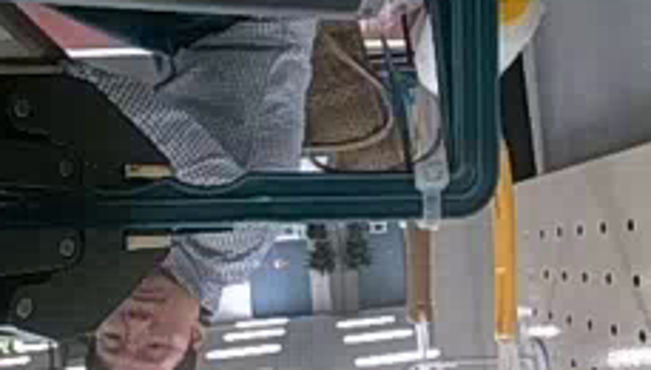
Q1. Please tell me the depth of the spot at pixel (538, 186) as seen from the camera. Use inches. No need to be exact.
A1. 16 in

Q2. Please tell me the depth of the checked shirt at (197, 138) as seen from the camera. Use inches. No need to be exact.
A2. 41 in

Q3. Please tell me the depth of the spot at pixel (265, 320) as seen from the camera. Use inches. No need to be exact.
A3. 174 in

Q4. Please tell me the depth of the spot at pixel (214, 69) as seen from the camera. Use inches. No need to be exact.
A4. 48 in

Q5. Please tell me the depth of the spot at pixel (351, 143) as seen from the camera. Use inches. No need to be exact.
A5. 70 in

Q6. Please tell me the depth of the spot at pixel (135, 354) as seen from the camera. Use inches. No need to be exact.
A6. 46 in

